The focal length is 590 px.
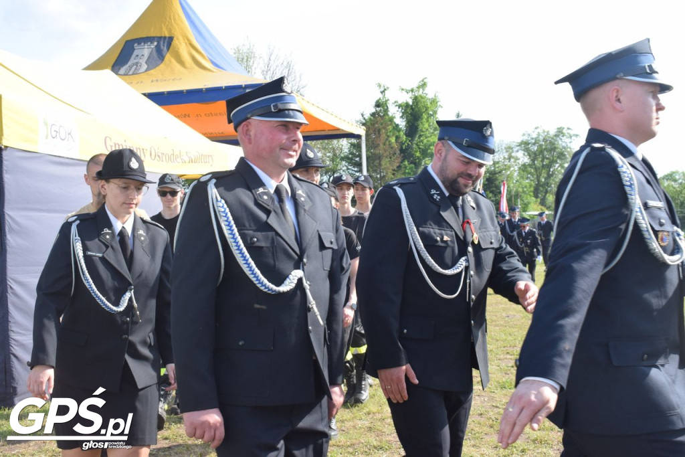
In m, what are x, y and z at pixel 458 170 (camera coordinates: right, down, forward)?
(0.64, -0.32, 3.22)

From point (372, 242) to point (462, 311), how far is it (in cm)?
61

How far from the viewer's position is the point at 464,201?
11.1 ft

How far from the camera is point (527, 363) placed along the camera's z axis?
1.77 metres

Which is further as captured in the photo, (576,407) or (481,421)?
(481,421)

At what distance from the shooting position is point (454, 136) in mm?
3193

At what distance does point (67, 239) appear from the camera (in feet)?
11.1

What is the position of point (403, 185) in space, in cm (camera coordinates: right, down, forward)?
(34, -24, 325)

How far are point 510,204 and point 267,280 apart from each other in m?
75.8

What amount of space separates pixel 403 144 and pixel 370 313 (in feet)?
174

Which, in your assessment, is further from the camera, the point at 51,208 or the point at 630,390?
the point at 51,208

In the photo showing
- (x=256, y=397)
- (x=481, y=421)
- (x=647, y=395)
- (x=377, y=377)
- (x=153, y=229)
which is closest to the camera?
(x=647, y=395)

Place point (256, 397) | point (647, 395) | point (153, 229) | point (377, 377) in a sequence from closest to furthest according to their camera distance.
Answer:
1. point (647, 395)
2. point (256, 397)
3. point (377, 377)
4. point (153, 229)

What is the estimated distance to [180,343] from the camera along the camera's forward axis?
7.47ft

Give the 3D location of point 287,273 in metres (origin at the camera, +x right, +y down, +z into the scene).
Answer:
(-0.23, 0.19, 2.46)

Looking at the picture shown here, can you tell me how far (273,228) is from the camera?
247 centimetres

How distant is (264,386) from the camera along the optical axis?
233 cm

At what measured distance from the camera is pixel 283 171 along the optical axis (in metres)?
2.62

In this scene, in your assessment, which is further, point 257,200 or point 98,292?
point 98,292

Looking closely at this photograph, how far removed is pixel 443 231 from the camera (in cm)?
315

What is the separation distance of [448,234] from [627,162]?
46.7 inches

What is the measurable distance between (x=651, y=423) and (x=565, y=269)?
23.1 inches

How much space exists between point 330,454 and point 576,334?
3.43 meters
